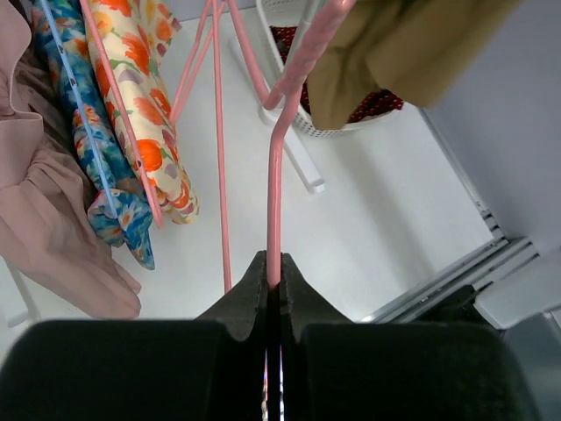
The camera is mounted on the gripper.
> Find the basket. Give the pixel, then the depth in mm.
(x=307, y=123), 659 millimetres
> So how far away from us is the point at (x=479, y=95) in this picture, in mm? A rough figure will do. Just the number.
750
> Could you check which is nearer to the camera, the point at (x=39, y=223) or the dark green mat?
no dark green mat in view
